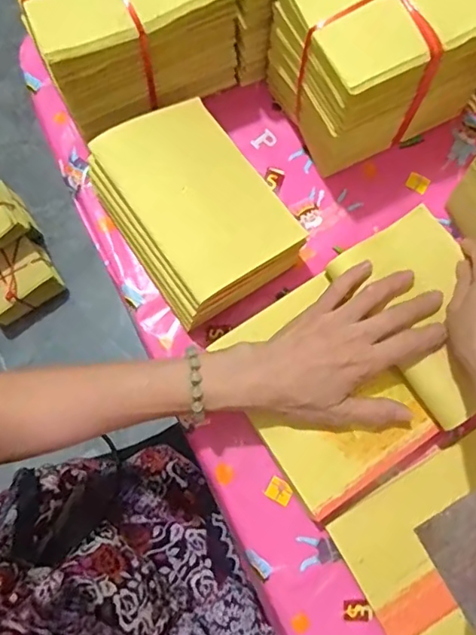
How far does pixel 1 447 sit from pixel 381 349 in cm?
27.9

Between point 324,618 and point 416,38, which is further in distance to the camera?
point 324,618

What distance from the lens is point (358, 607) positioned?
0.434m

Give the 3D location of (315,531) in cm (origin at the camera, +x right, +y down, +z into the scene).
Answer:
(6.4, 17.5, 44.7)

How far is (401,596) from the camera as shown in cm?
42.9

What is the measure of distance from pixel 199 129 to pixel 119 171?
0.080 meters

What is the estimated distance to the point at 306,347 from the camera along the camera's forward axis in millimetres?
409

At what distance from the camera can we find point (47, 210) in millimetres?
1266

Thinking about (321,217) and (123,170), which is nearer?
(123,170)

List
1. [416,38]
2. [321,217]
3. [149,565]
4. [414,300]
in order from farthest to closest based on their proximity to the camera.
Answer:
1. [149,565]
2. [321,217]
3. [414,300]
4. [416,38]

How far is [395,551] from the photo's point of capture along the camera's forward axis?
43.7 centimetres

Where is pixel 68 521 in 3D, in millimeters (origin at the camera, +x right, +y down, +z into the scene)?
(-162, 195, 522)

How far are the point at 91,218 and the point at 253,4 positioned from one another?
0.790ft

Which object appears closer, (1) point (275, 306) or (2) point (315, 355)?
(2) point (315, 355)

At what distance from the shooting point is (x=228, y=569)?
605 millimetres

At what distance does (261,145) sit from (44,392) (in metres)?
0.310

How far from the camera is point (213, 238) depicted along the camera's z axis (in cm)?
41.4

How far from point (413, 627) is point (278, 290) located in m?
0.288

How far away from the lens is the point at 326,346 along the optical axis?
41.1 cm

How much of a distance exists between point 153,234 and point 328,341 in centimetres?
16.0

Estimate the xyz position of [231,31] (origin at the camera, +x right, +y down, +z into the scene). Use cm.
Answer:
(-0.5, -24.8, 44.6)

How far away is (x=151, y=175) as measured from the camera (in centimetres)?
42.1

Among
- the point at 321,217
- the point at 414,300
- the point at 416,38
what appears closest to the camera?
the point at 416,38
